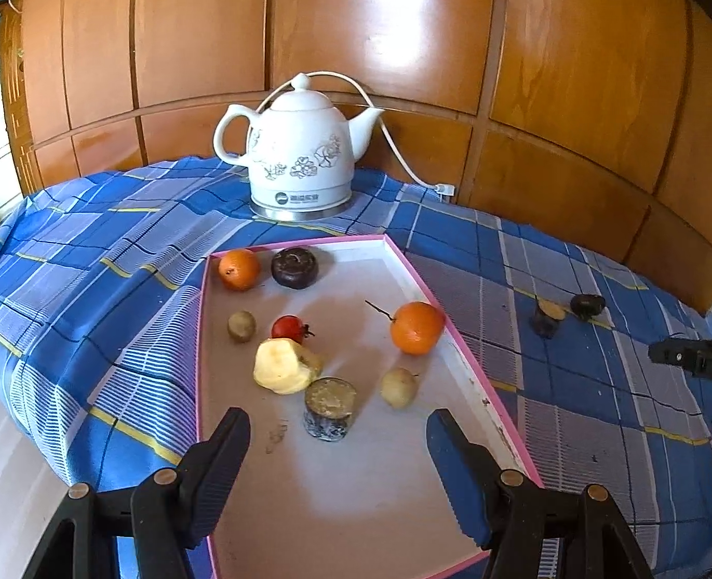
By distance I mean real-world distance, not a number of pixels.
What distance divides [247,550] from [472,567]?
0.439ft

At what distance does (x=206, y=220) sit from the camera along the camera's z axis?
0.396m

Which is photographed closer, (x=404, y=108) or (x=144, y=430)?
(x=144, y=430)

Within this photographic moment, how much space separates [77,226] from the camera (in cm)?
41.4

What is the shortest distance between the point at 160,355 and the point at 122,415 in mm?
57

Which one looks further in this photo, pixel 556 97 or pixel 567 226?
pixel 567 226

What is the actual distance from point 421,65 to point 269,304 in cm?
45.4

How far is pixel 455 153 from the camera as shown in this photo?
1.655 ft

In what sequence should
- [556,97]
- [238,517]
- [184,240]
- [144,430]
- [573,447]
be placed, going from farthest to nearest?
[556,97] > [184,240] > [573,447] > [144,430] > [238,517]

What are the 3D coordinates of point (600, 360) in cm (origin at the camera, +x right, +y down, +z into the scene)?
(28.1, 7.0, 28.0)

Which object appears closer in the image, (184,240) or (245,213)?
(184,240)

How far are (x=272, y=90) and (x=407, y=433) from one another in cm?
60.5

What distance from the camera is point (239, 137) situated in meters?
0.583

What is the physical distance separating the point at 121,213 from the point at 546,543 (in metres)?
0.691

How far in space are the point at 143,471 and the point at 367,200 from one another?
45.8 centimetres

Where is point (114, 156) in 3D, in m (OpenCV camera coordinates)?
(-0.667, -0.407, 0.657)

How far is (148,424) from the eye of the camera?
17.5 cm

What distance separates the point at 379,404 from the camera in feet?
0.698

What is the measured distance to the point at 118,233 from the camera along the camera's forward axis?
388 millimetres

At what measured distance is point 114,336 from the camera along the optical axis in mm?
224

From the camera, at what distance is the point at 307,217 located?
422 millimetres

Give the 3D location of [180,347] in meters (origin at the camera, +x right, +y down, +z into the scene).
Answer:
(-0.133, 0.042, 0.214)

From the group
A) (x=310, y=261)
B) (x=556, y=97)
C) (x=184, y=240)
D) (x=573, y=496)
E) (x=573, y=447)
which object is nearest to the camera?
(x=573, y=496)
